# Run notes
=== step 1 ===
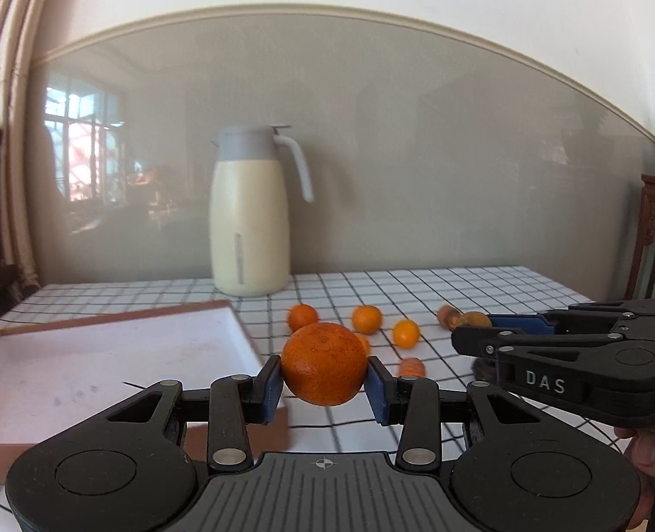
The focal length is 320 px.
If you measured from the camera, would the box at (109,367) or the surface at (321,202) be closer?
the box at (109,367)
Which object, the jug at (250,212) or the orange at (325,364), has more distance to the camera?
the jug
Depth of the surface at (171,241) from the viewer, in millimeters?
about 608 mm
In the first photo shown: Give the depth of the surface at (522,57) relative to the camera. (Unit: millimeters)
about 614 mm
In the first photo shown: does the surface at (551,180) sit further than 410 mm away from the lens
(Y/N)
Y
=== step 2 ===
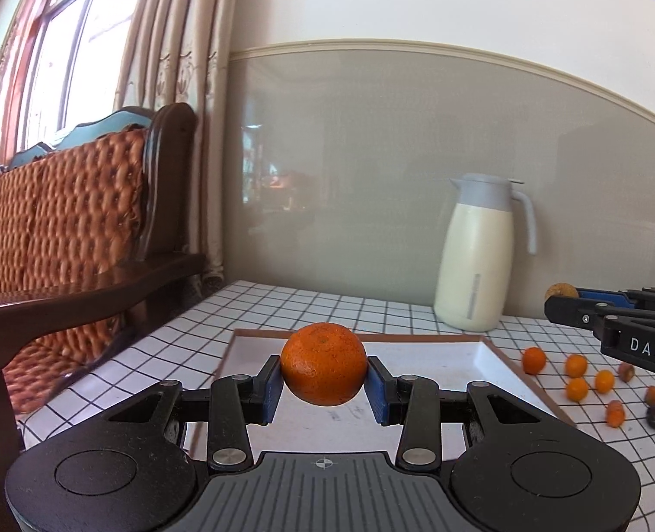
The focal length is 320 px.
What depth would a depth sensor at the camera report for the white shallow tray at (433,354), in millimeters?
about 406 mm
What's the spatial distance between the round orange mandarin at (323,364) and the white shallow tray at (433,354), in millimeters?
about 327 mm
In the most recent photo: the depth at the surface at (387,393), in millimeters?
about 100 mm
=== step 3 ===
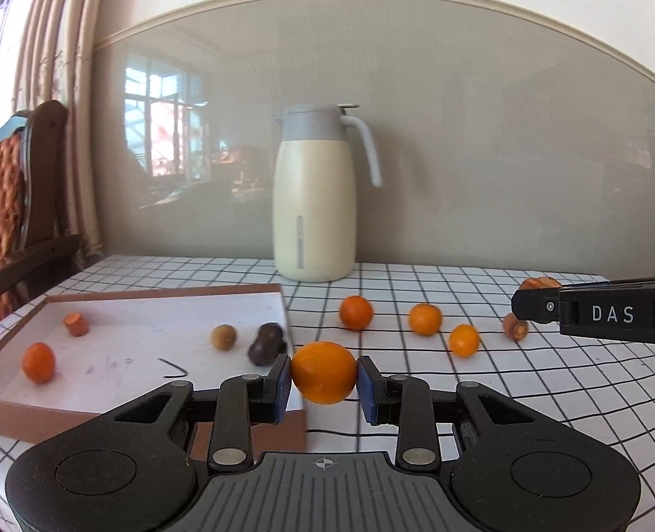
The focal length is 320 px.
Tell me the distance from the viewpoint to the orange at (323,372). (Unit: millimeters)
about 136 mm
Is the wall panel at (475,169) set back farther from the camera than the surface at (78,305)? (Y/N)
Y
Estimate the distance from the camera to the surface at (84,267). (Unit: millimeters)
about 648 mm
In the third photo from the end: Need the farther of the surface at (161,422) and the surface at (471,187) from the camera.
the surface at (471,187)
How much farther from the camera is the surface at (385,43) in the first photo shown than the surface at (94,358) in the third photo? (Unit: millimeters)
287 mm
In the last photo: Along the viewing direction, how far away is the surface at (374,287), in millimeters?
about 498 mm
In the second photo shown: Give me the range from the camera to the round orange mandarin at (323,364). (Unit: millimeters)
about 123 mm
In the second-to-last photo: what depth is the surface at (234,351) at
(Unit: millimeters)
about 359 mm
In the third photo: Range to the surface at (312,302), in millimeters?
about 442 mm
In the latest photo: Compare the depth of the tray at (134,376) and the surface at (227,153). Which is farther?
the surface at (227,153)
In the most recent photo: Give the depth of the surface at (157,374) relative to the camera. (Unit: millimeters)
about 272 mm
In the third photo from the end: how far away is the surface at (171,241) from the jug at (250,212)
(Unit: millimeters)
about 240 mm
